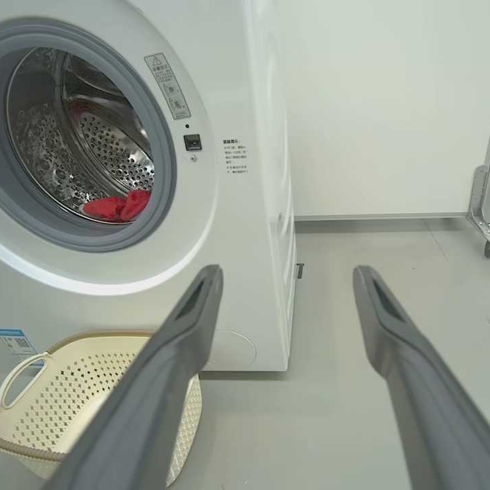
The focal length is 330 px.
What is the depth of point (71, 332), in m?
0.604
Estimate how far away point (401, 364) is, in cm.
7.7
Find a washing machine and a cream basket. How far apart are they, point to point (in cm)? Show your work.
Washing machine: pixel (19, 97), depth ≈ 51.5 cm
Cream basket: pixel (34, 426), depth ≈ 50.8 cm
Difference across the image ≈ 51.9 cm
Depth difference = 51.5 - 50.8 = 0.7 cm
Distance = √(difference across the image² + depth difference²) = √(51.9² + 0.7²) = 51.9 cm
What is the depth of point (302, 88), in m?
0.893
